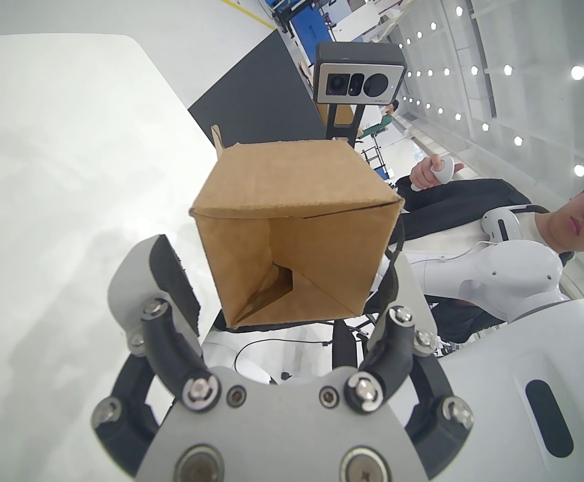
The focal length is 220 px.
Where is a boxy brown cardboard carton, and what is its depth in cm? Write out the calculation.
Pixel: (313, 190)
Opposite edges: (196, 223), (386, 245)
Apparent size = sqrt((386 - 196)^2 + (245 - 223)^2) = 191 px
Actual size ≈ 8.1 cm
Depth = focal length * actual size / apparent size = 220 * 8.1 / 191 = 9.3 cm
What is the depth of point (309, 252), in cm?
11.9
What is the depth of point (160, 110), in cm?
49.3
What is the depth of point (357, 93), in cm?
17.0
